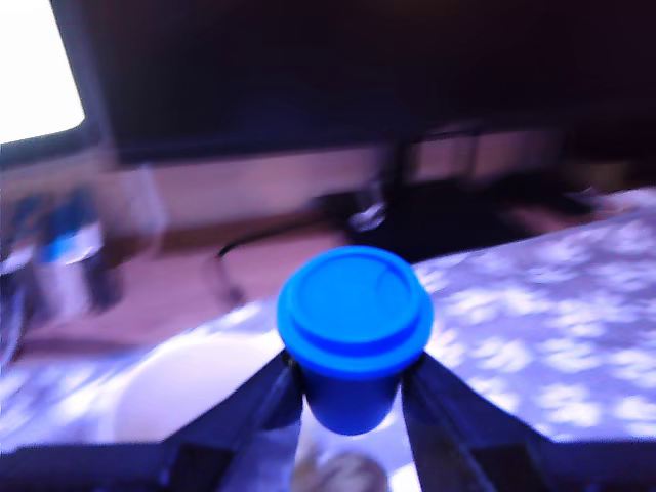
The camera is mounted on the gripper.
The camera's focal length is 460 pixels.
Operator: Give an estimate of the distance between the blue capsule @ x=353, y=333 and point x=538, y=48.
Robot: Approximately 36.7 centimeters.
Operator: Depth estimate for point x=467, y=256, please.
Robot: It's roughly 38.8 centimeters from the lens.
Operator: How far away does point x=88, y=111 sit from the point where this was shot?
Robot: The depth is 31.2 centimeters.
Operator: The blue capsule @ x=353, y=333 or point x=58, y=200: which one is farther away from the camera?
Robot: I'd go with point x=58, y=200.
